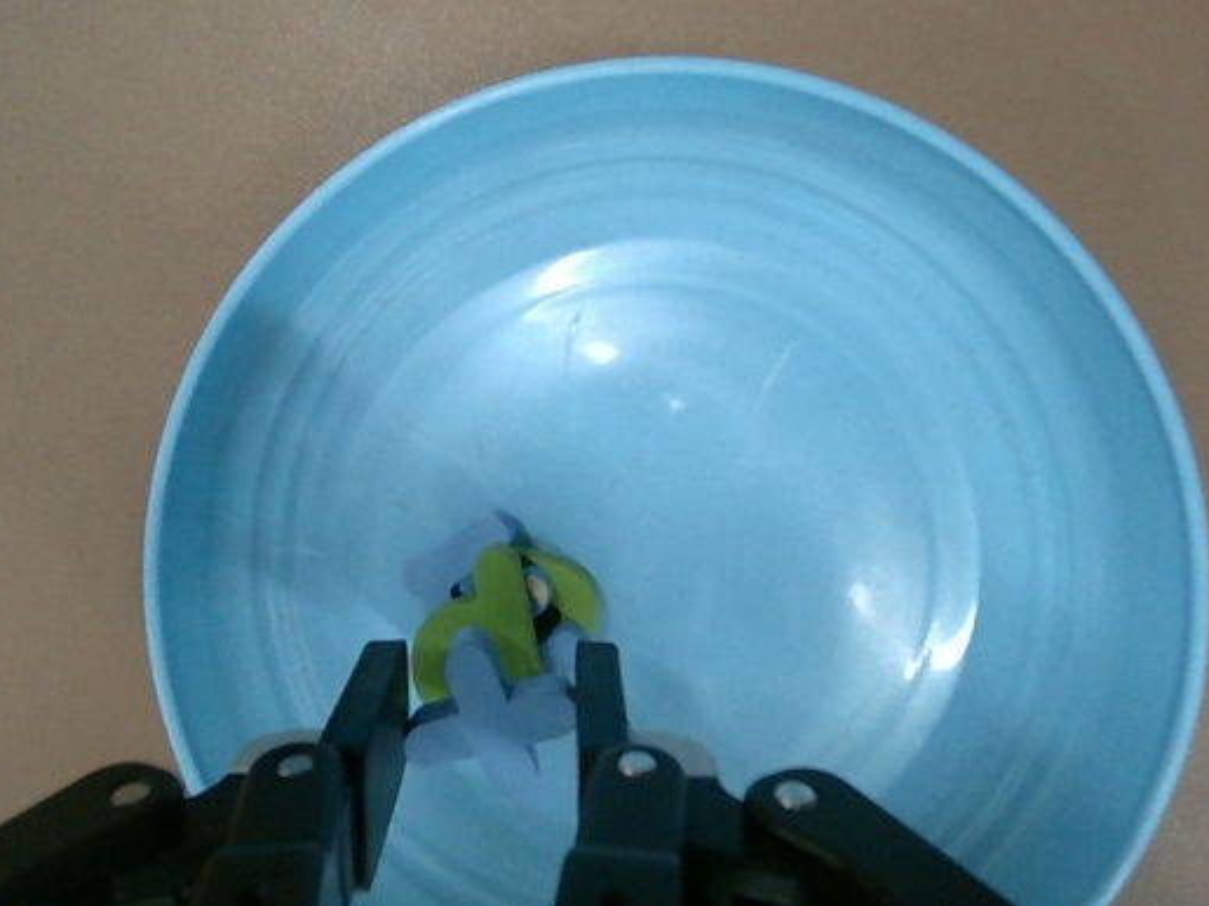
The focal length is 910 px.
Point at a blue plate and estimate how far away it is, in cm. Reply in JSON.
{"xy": [712, 318], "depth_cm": 19.2}
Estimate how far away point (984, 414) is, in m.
0.185
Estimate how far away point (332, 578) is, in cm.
19.8
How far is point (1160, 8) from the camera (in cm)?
18.8
